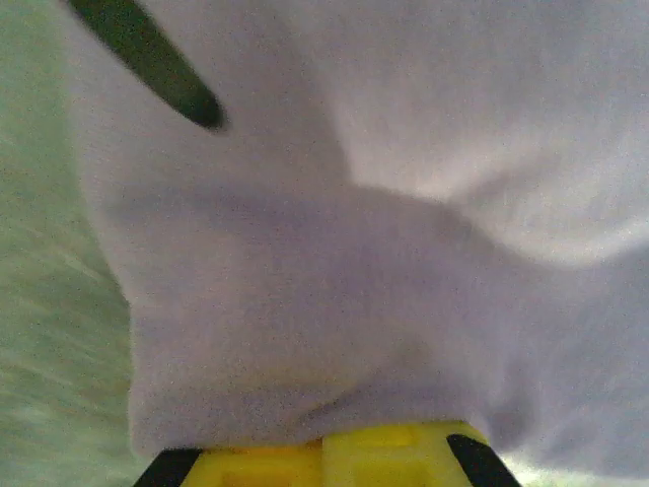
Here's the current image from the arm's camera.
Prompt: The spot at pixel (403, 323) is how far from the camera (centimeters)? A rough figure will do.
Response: 8

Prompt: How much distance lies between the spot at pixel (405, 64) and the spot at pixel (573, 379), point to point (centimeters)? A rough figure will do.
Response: 9

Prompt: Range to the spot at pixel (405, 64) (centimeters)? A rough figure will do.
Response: 7

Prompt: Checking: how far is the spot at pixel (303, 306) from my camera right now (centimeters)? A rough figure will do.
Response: 8

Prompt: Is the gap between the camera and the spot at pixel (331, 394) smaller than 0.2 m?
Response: yes

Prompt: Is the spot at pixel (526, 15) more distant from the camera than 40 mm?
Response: yes

